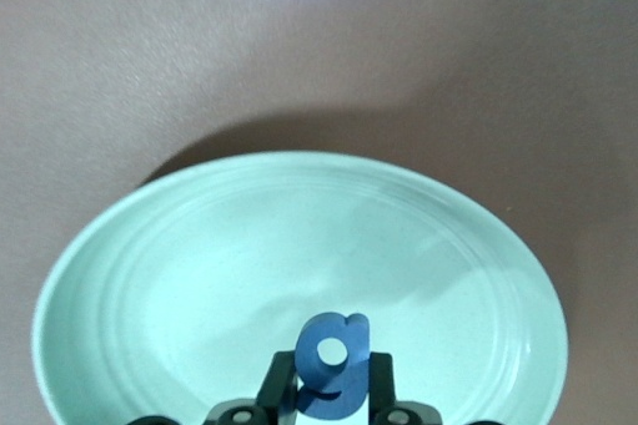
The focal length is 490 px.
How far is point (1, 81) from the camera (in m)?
0.155
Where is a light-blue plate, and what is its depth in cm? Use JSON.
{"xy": [167, 307], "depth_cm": 19.1}
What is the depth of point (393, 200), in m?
0.168
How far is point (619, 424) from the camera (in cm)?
24.2
